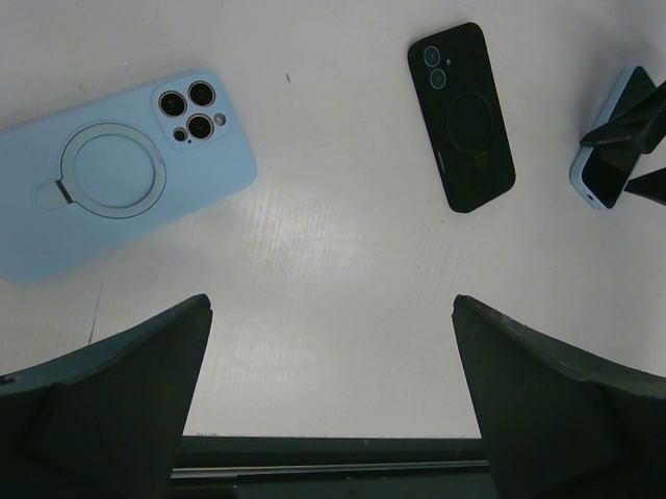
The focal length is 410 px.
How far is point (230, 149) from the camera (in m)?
0.267
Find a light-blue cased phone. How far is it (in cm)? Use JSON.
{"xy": [96, 174], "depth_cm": 23.7}
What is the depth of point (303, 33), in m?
0.284
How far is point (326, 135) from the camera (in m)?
0.303
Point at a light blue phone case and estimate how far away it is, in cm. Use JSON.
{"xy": [586, 151], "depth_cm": 41.5}
